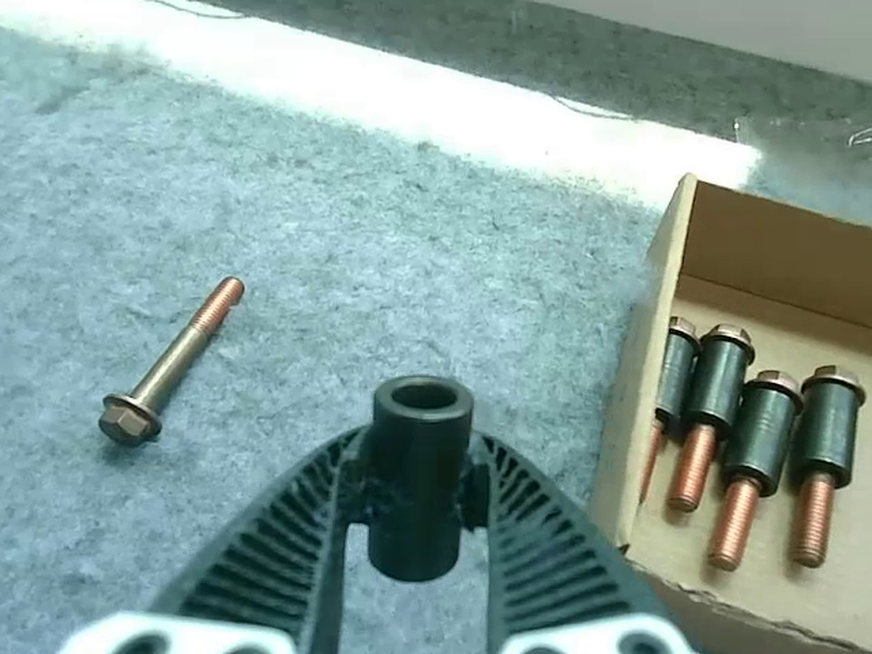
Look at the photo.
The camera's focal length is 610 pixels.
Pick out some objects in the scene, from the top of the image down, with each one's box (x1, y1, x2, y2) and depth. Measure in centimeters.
- cardboard box: [590, 176, 872, 654], 25.6 cm
- bronze hex bolt: [98, 277, 244, 447], 20.0 cm
- bronze hex bolt: [639, 316, 700, 503], 22.7 cm
- bronze hex bolt: [668, 323, 755, 512], 21.4 cm
- bronze hex bolt: [792, 365, 867, 568], 21.0 cm
- bronze hex bolt: [707, 371, 803, 571], 20.5 cm

